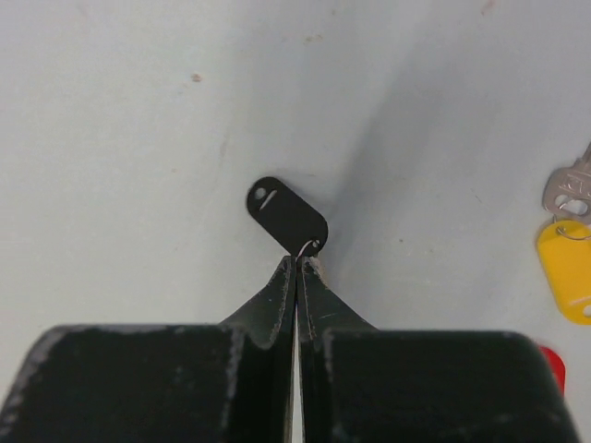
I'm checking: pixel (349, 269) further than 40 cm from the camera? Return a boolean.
False
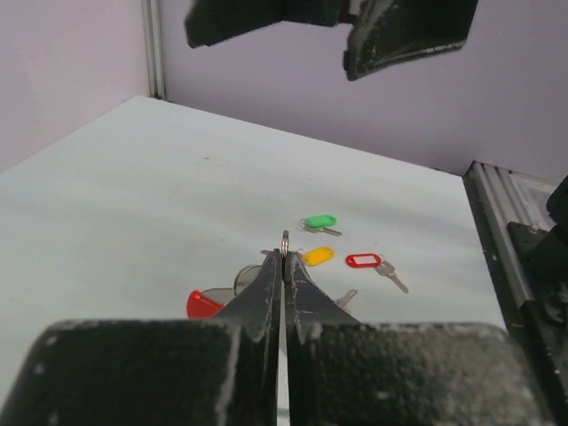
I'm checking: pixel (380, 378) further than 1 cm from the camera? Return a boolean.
True
